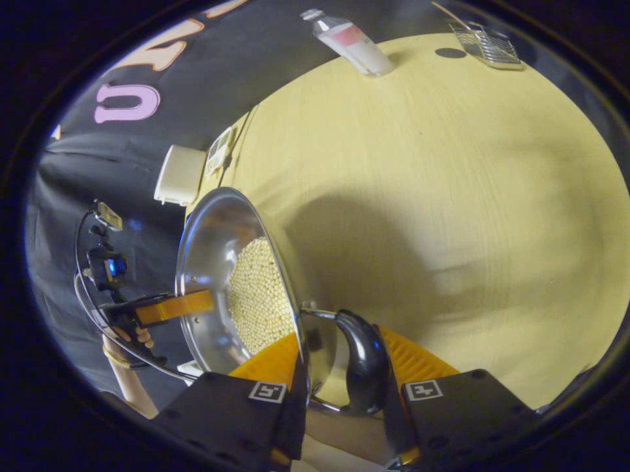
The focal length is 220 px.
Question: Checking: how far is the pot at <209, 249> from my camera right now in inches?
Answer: 10.6 in.

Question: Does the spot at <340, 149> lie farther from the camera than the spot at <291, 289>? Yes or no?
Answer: Yes.

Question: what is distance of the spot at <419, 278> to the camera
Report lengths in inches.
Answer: 5.5 in.

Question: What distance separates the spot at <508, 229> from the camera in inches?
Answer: 3.8 in.

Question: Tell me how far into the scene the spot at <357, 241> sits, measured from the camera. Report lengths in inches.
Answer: 6.9 in.

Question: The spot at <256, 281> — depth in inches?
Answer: 9.9 in.

